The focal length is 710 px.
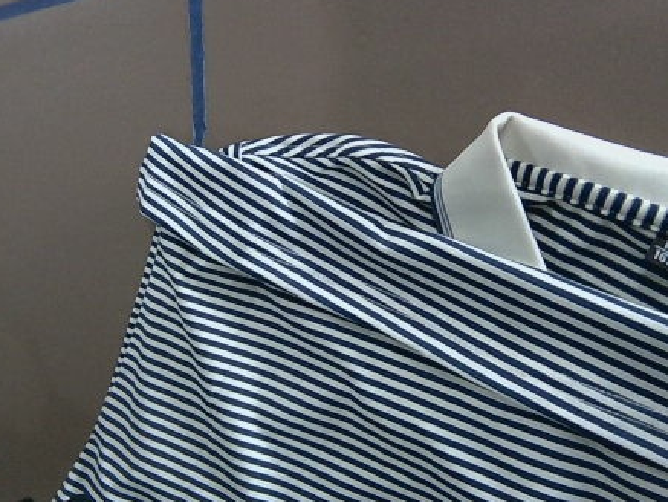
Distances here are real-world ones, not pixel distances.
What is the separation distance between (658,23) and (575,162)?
0.065 meters

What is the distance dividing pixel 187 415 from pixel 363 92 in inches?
7.47

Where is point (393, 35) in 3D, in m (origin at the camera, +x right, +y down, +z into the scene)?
(0.029, -0.104, 0.342)

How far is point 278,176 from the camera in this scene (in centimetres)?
34.9

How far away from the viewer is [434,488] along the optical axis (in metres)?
0.323

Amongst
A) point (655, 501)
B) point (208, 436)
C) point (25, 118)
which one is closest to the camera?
point (655, 501)

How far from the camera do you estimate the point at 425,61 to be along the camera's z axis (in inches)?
13.19

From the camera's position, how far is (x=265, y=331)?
1.177ft

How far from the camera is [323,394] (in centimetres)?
34.5

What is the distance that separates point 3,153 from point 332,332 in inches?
10.19

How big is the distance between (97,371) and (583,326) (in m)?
0.277

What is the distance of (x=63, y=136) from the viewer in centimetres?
43.1

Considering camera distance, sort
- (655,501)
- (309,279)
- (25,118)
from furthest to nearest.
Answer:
(25,118) > (309,279) > (655,501)

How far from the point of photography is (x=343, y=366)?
0.339m

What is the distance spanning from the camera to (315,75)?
14.16 inches

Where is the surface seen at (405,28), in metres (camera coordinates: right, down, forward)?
(0.034, -0.106, 0.339)

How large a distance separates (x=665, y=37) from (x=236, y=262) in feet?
0.714

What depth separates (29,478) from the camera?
437 mm

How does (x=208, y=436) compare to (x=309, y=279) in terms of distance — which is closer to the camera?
(x=309, y=279)

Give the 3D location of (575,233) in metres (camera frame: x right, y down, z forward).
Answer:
(0.105, -0.008, 0.307)

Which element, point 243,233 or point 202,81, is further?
point 202,81

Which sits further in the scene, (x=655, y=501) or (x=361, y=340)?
(x=361, y=340)

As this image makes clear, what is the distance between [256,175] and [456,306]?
0.387 feet
